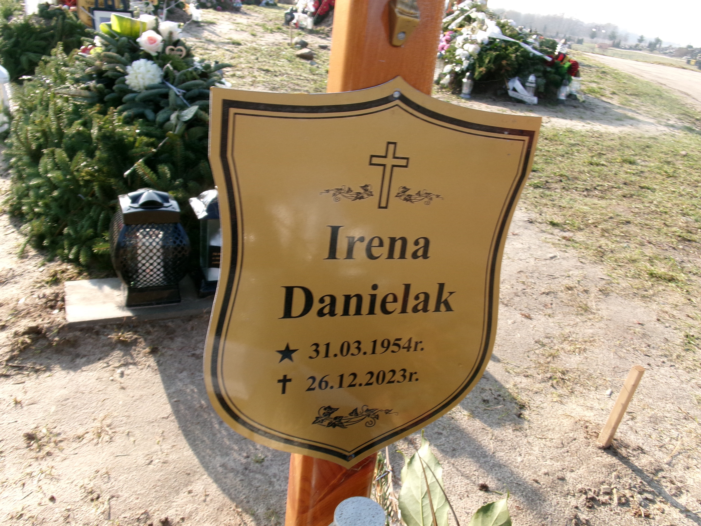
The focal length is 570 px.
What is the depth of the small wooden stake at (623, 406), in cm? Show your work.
Edges: (639, 365), (601, 447)
Real size ≈ 21.0 cm
Apparent size = √((639 − 601)² + (447 − 365)²) = 90 px
Depth = focal length × real size ÷ apparent size = 570 × 21.0 ÷ 90 = 133.0 cm
